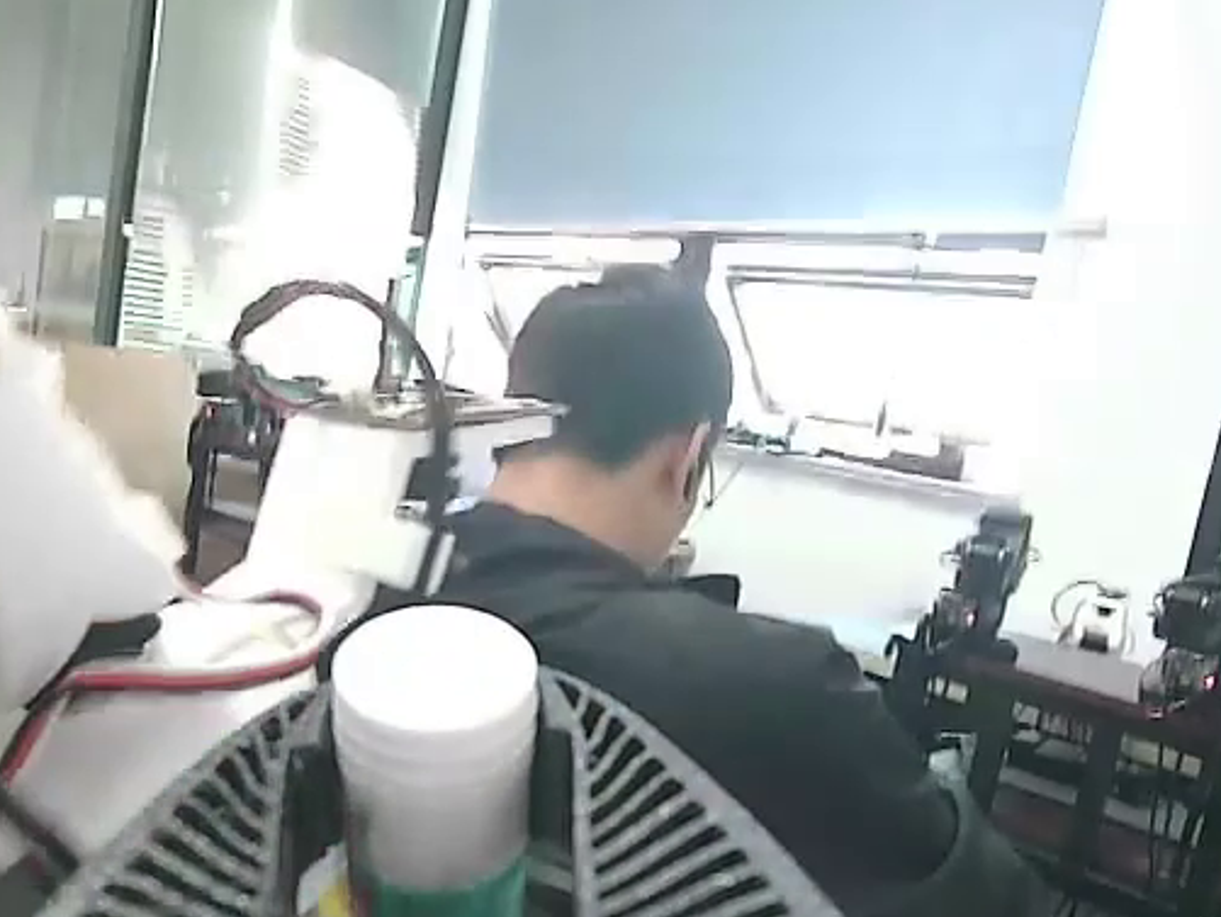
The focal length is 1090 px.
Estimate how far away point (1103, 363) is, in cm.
224.6
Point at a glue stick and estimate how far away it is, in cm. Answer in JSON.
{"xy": [434, 682], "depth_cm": 11.7}
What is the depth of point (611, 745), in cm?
11.2
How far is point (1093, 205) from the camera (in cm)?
224.7
